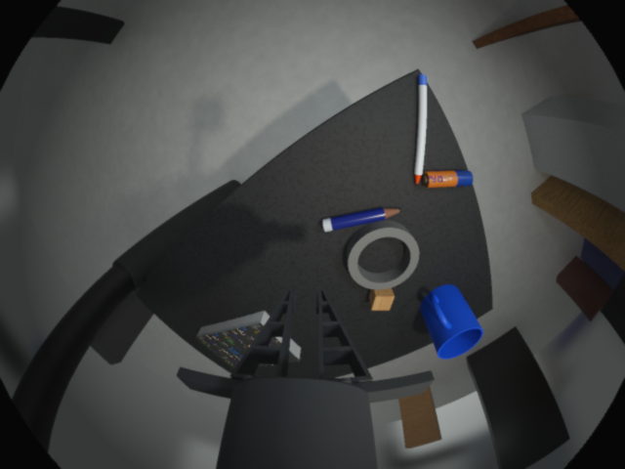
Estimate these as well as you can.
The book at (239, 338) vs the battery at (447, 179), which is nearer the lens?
the battery
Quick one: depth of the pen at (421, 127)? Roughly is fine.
approx. 21 centimeters
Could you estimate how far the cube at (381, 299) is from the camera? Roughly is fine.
approx. 30 centimeters
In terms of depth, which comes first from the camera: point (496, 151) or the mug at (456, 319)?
the mug at (456, 319)
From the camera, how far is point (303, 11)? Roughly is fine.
approx. 59 centimeters
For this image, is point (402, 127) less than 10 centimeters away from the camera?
no
